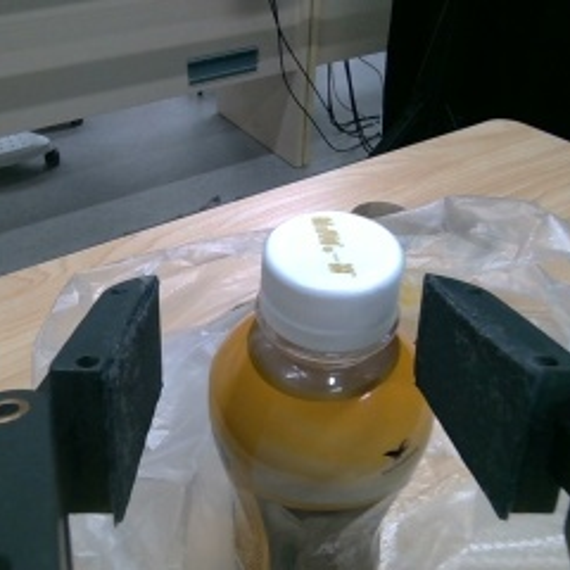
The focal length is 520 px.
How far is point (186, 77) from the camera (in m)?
1.34
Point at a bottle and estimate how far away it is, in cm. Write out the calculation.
Location: (321, 414)
Opposite edges: (286, 223), (337, 511)
Size in pixels = √((337 - 286)² + (511 - 223)²) = 292 px
Physical size ≈ 6.8 cm
Depth = focal length × physical size / size in pixels = 520 × 6.8 / 292 = 12.1 cm
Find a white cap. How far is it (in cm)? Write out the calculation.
Location: (328, 305)
Opposite edges: (261, 274), (398, 288)
Size in pixels = √((398 - 261)² + (288 - 274)²) = 138 px
Physical size ≈ 2.8 cm
Depth = focal length × physical size / size in pixels = 520 × 2.8 / 138 = 10.6 cm
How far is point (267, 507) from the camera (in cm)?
12.9
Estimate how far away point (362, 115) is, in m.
1.79
